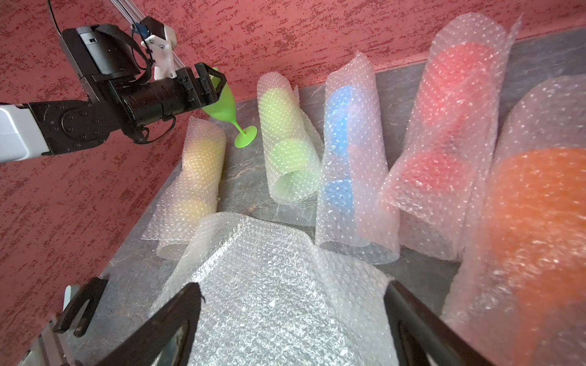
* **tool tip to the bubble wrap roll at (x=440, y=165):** 189 mm.
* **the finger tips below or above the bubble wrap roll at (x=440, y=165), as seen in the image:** Below.
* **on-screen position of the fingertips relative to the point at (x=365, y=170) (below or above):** Below.
